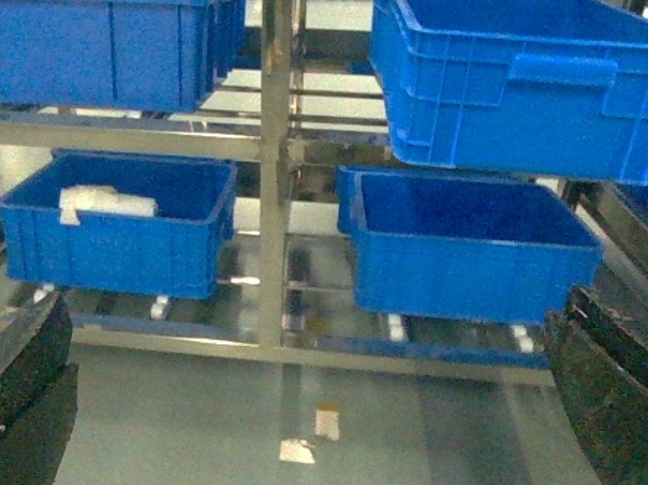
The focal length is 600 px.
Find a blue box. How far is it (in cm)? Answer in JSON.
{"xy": [494, 258], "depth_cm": 104.7}
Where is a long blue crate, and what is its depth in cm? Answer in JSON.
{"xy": [507, 79], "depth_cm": 64.4}
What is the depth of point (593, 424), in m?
0.091
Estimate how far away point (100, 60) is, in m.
0.867
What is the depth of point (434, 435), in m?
1.195
